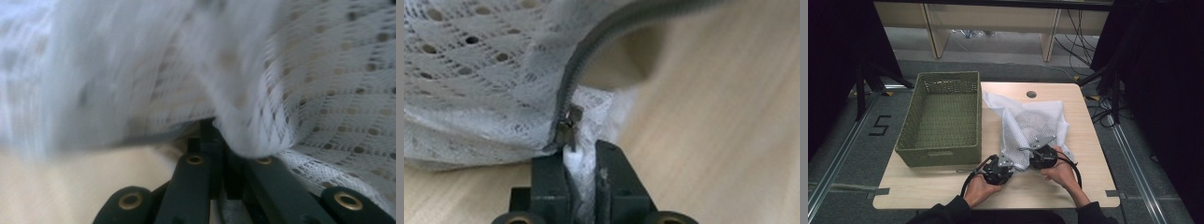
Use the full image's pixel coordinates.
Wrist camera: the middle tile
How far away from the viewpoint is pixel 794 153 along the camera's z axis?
0.431 feet

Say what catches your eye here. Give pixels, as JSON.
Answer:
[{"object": "mesh bag", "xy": [446, 39]}]

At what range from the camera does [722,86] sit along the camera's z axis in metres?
0.142

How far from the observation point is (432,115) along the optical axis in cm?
9.5

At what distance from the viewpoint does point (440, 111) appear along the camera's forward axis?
0.096 metres

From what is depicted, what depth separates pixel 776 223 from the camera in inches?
4.64

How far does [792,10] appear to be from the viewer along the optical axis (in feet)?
0.550

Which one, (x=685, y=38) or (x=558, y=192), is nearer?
(x=558, y=192)

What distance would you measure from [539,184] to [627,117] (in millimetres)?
56

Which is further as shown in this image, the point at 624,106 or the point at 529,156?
the point at 624,106

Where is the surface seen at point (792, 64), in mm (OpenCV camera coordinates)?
(73, -18, 152)

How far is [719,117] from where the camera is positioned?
13.5cm

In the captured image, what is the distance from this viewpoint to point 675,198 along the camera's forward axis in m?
0.116

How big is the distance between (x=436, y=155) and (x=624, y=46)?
0.083 metres

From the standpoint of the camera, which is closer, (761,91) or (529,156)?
(529,156)

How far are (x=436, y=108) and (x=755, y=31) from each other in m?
0.130

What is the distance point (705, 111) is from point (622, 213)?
0.073 meters

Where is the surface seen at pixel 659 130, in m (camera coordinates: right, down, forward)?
(0.019, 0.007, 0.128)
